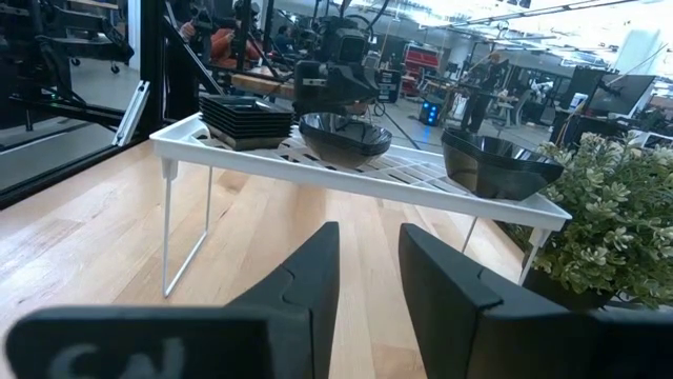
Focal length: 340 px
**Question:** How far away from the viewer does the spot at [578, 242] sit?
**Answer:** 35.1 cm

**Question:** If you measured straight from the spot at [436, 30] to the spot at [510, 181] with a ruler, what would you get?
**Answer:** 405.1 cm

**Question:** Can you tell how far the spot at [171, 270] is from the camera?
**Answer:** 34.4 cm

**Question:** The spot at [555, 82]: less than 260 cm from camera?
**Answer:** no

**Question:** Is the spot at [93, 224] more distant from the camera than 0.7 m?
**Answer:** no

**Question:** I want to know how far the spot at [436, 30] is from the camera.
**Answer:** 379.0 cm

